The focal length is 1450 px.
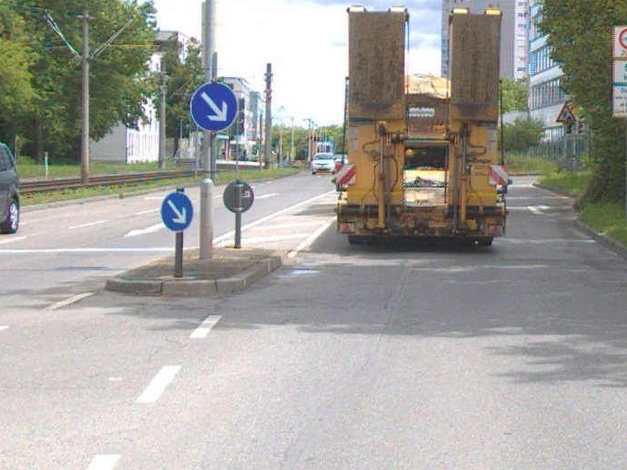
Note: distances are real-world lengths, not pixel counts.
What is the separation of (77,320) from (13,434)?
4.95 m

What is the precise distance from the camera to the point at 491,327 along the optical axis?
12.4 metres

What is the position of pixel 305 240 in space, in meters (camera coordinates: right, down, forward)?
(-0.11, 0.08, 23.82)

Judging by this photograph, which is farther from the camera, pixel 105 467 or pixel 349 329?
pixel 349 329

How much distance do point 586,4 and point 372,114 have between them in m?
16.5

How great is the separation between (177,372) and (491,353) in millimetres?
2364

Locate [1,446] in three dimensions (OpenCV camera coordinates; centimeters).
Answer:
(-156, 101, 770)

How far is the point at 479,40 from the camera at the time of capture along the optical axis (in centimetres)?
2095

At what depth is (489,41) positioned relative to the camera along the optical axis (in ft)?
68.6

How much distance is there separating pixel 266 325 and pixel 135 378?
2.95m

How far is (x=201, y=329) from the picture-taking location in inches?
487

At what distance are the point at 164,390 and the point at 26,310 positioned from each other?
480 cm

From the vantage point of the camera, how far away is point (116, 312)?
44.5 ft

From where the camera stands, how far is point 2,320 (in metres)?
13.1

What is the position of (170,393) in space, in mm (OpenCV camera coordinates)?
(-868, 932, 9266)

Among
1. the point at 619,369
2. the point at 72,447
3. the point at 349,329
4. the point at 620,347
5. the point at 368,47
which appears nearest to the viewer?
the point at 72,447

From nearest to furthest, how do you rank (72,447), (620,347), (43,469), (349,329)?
(43,469) < (72,447) < (620,347) < (349,329)

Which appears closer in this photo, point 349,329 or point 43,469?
point 43,469

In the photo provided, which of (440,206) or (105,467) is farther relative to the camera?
(440,206)

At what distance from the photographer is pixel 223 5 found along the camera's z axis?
1836 cm

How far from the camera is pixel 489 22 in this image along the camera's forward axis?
68.5 feet

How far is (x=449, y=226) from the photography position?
69.7 feet

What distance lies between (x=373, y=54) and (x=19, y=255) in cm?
563
